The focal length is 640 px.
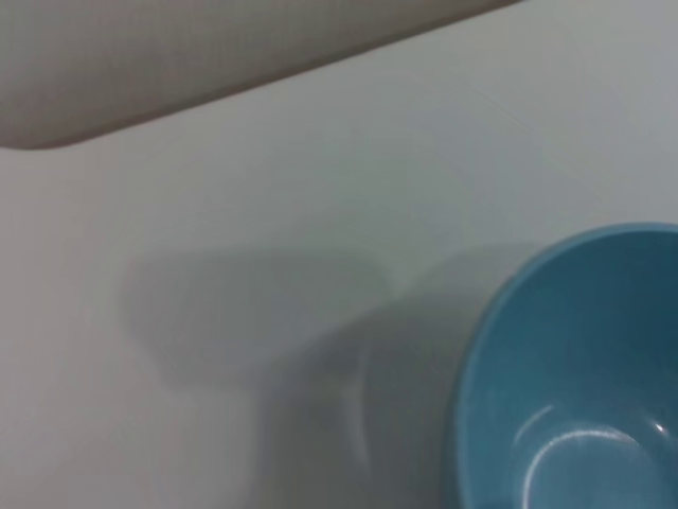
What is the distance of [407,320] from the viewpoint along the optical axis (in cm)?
25.6

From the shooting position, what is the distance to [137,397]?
233 mm

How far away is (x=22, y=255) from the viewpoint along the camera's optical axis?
0.252 metres

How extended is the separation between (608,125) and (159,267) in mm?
218

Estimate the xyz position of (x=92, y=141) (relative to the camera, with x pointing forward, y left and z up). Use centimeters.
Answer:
(27.8, 10.2, 4.9)

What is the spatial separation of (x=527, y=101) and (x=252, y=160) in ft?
0.446

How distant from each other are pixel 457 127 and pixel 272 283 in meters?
0.117

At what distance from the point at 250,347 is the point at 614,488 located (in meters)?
0.139

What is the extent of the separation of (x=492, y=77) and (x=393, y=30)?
69mm

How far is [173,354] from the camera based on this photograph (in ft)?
0.790

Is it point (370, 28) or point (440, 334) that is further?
point (370, 28)

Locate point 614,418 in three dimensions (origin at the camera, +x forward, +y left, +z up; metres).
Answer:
(0.234, -0.101, -0.058)

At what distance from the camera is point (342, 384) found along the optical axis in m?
0.242

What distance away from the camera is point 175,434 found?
0.228 metres

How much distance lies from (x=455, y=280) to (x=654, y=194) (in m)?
0.106

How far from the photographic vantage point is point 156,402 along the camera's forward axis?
23.2 cm

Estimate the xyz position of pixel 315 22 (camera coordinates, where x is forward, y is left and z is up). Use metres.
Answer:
(0.321, 0.008, 0.116)

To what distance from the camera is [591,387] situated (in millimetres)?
231

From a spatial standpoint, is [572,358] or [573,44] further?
[573,44]

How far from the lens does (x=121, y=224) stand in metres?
0.262

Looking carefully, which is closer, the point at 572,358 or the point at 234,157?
the point at 572,358
